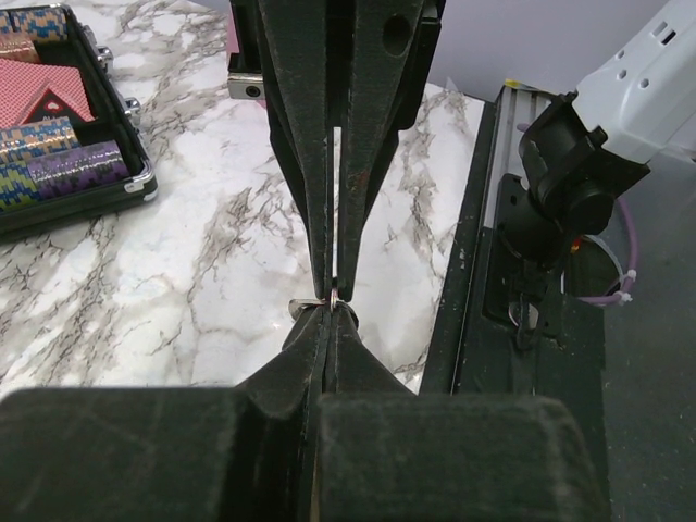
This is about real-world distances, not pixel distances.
The Euclidean distance from the spot at (666,339) to the spot at (298,293) measures 347 mm.
Of the spot at (175,73) and the spot at (298,293), the one in front from the camera's view is the spot at (298,293).
The z-distance from the camera to the spot at (145,178) is 354 mm.
The depth of the spot at (666,339) is 397 mm.
In this image, the depth of the spot at (12,273) is roughly 325 mm.
The distance from the spot at (175,73) to the spot at (145,178) is 218 mm.
The camera sees the spot at (310,241) at a depth of 134 mm.
